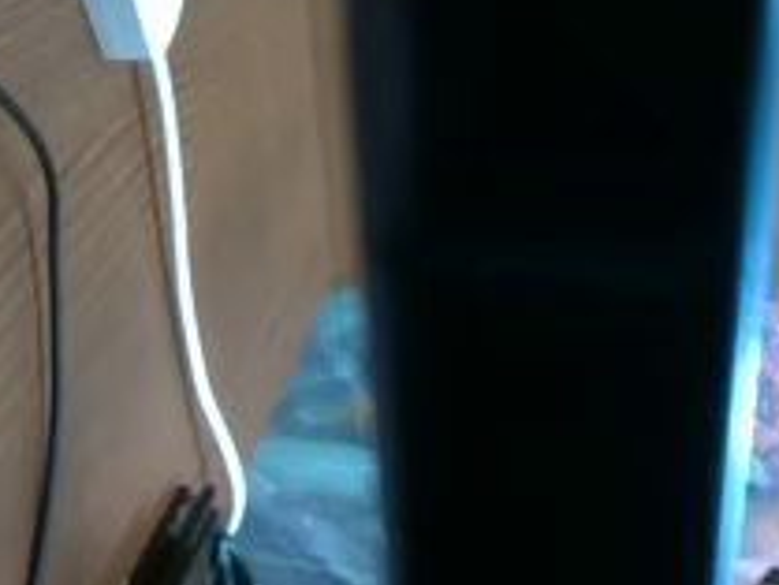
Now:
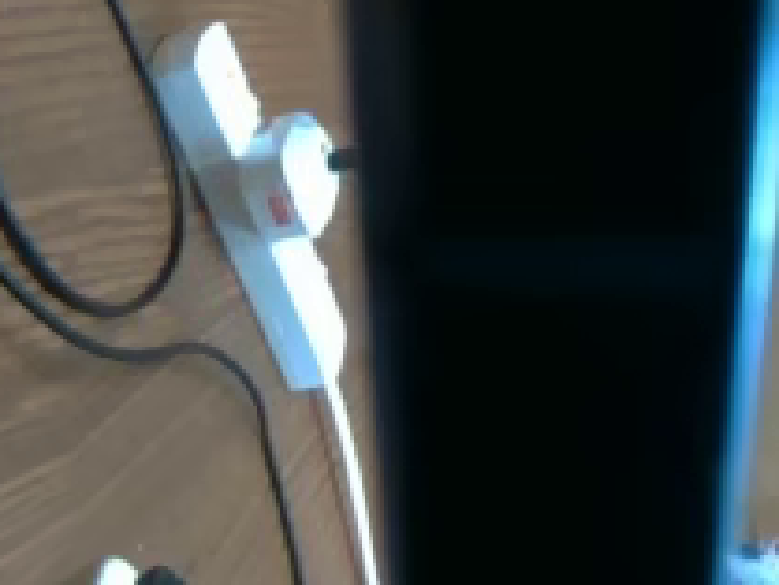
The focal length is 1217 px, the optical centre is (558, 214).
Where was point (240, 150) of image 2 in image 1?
out of view
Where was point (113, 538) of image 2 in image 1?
out of view
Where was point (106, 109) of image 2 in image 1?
out of view
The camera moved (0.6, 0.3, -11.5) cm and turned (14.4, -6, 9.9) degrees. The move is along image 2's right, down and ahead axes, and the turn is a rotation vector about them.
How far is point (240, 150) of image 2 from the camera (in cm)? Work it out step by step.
In image 1: out of view, so can't triangulate
Depth by eye ≈ 59.2 cm
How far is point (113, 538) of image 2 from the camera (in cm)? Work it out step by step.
In image 1: out of view, so can't triangulate
Depth by eye ≈ 45.0 cm
